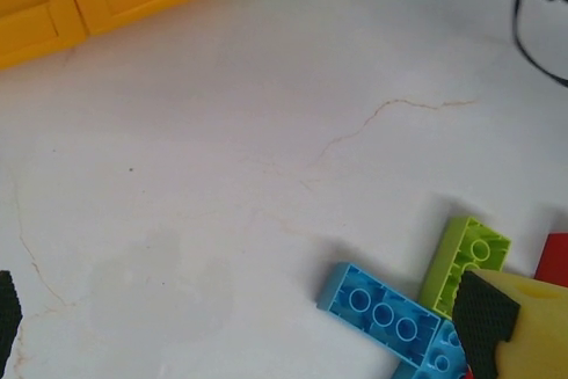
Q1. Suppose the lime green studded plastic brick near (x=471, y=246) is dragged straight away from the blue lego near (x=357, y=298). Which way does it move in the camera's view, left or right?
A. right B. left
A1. A

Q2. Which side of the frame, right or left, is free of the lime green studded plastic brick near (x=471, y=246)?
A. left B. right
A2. A

